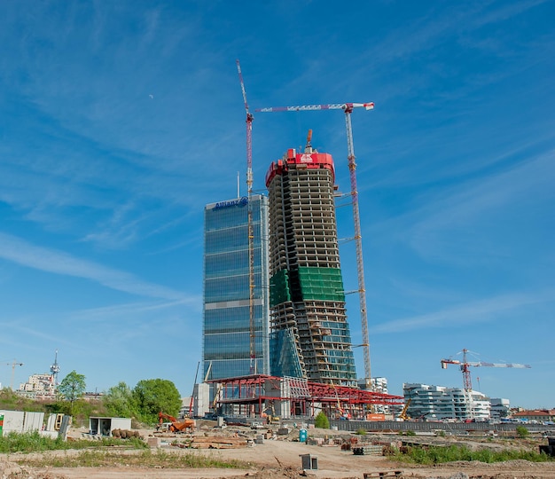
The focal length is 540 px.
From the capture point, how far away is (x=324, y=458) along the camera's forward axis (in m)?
51.8

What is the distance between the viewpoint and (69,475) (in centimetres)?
3412

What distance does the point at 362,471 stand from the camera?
42.7m

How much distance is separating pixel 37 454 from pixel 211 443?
1952cm

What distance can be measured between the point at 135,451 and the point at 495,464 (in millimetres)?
30881

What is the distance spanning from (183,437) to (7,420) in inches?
827

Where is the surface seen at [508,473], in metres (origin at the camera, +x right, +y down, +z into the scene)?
(16.82, 17.01, 39.62)

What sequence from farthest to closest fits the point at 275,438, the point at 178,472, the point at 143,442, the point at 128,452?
the point at 275,438 → the point at 143,442 → the point at 128,452 → the point at 178,472

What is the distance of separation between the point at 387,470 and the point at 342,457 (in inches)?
482

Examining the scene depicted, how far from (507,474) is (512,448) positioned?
23.4 metres

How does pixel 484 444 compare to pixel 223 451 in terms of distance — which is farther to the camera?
pixel 484 444

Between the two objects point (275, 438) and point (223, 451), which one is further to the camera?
point (275, 438)

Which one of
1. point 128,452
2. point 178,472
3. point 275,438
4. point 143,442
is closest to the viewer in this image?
point 178,472

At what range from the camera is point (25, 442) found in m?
47.1

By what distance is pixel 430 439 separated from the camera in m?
75.5

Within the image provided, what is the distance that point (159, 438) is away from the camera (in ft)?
199

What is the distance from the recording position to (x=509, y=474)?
3881 centimetres

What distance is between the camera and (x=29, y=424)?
59469 millimetres

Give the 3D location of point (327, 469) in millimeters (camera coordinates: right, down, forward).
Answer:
(4018, 18456, 43656)

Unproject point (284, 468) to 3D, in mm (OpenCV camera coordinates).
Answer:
(527, 18148, 43094)

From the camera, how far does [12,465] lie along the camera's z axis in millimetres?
34781

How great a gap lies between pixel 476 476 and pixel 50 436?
137ft

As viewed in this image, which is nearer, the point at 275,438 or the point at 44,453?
the point at 44,453
